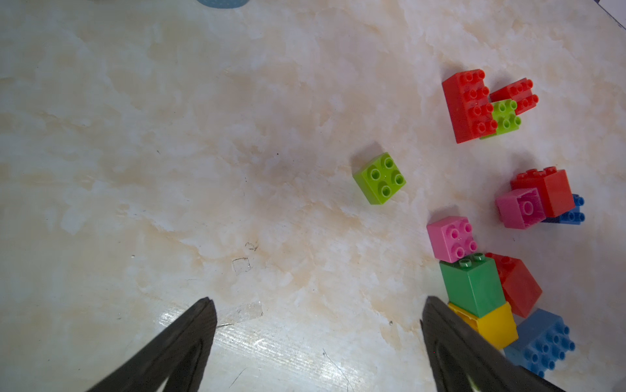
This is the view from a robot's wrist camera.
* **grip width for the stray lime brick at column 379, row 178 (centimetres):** 3.4
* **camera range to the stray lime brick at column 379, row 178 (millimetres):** 181
